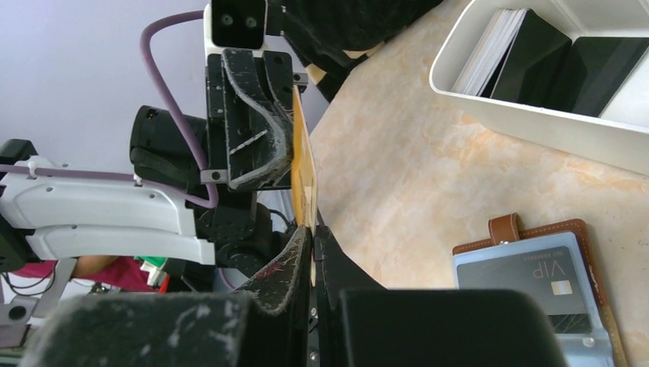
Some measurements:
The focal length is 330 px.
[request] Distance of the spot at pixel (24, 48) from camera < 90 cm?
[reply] Yep
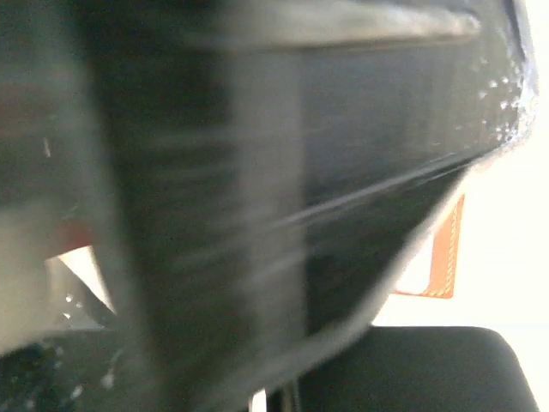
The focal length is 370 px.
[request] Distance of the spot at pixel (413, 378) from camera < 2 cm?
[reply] Nope
